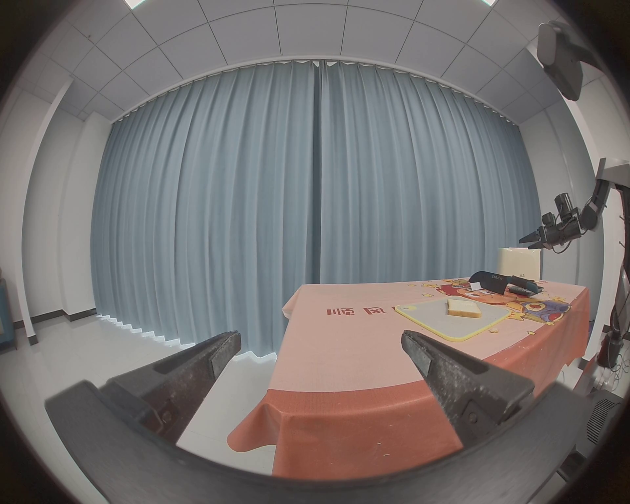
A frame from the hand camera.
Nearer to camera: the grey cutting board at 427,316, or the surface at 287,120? grey cutting board at 427,316
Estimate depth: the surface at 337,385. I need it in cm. 15.9
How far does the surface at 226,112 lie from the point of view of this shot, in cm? 115.1
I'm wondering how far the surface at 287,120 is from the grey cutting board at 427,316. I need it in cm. 152.9
